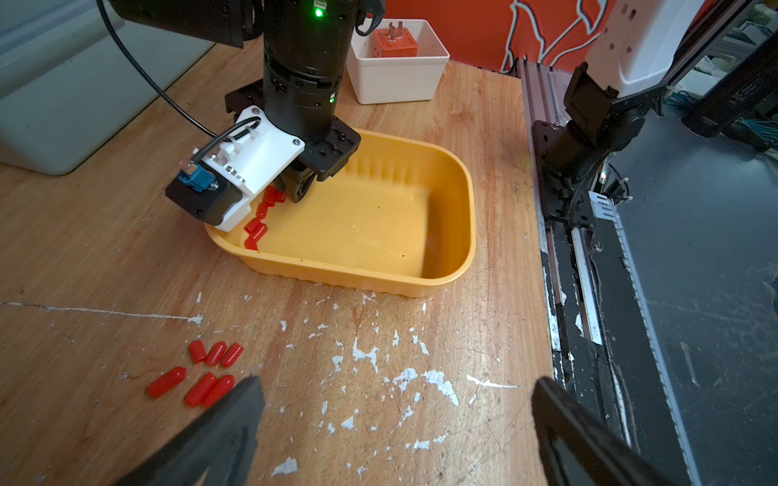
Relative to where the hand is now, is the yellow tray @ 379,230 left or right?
left

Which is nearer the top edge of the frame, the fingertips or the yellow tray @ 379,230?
The yellow tray @ 379,230

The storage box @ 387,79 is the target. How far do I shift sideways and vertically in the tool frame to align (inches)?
left: 0.3 / up: 3.9

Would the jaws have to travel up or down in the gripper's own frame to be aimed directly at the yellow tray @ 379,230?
down

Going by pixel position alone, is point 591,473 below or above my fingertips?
Below

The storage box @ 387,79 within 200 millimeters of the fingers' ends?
Nope

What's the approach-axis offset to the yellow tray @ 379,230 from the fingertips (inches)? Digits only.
9.0

